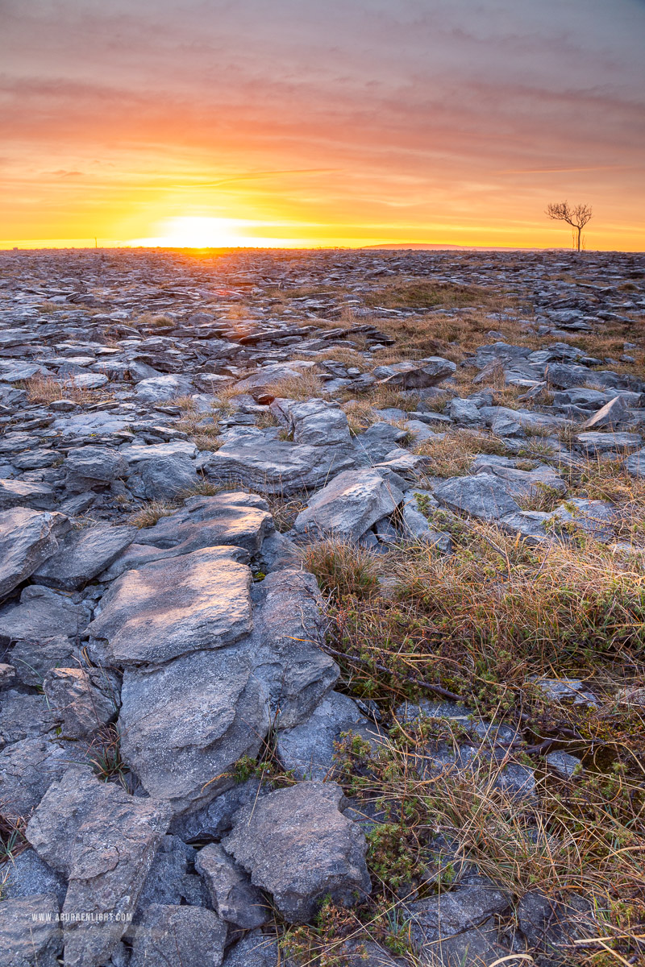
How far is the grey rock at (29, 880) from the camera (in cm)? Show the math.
Opposite edges: (0, 883), (66, 883)
Actual size ≈ 24.4 cm
Size in pixels = 66 − 0 = 66 px
Focal length ≈ 540 px
Depth = focal length × actual size ÷ size in pixels = 540 × 24.4 ÷ 66 = 199.6 cm
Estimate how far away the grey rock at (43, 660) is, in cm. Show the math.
Opposite edges: (8, 659), (77, 648)
Actual size ≈ 38.4 cm
Size in pixels = √((77 − 8)² + (659 − 648)²) = 70 px
Depth = focal length × actual size ÷ size in pixels = 540 × 38.4 ÷ 70 = 296.2 cm
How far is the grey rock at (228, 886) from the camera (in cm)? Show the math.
Opposite edges: (204, 846), (255, 927)
Actual size ≈ 33.9 cm
Size in pixels = √((255 − 204)² + (927 − 846)²) = 96 px
Depth = focal length × actual size ÷ size in pixels = 540 × 33.9 ÷ 96 = 190.7 cm
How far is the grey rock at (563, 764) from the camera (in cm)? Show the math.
Opposite edges: (549, 753), (578, 773)
Actual size ≈ 15.5 cm
Size in pixels = √((578 − 549)² + (773 − 753)²) = 35 px
Depth = focal length × actual size ÷ size in pixels = 540 × 15.5 ÷ 35 = 239.1 cm
